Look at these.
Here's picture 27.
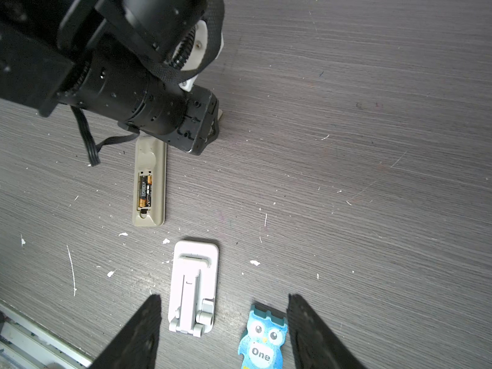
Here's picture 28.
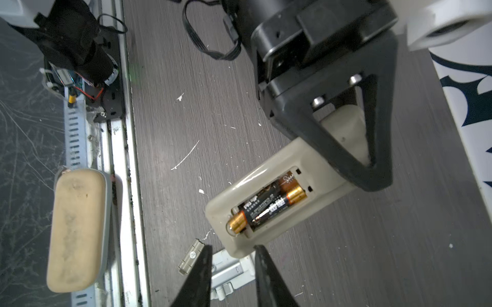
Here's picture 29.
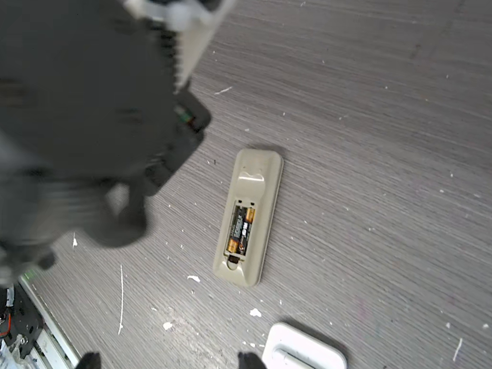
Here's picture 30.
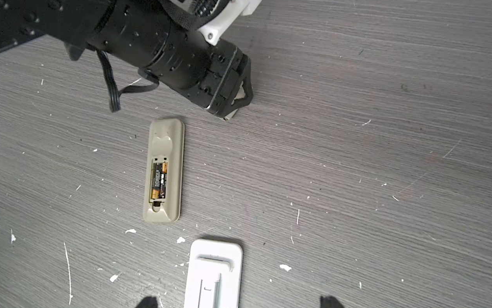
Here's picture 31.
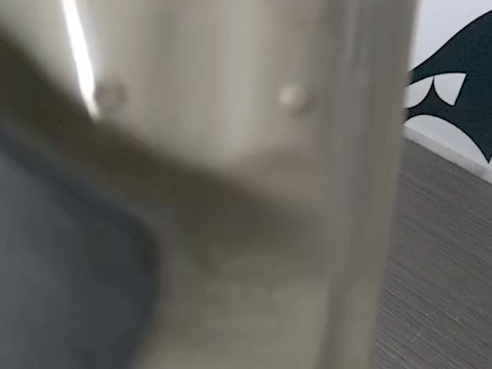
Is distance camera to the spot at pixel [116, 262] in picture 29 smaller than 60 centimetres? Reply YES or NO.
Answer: YES
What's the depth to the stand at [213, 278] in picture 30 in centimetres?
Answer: ~29.7 centimetres
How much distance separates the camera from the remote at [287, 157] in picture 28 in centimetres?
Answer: ~12.1 centimetres
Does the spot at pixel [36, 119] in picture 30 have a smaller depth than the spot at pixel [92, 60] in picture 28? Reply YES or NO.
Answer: NO
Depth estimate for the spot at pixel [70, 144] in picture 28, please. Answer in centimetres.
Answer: ~34.1 centimetres
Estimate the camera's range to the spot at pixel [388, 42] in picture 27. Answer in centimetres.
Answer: ~31.3 centimetres
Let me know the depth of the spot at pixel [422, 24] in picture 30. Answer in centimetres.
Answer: ~34.2 centimetres
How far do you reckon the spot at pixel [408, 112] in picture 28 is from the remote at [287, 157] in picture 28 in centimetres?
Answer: ~46.2 centimetres
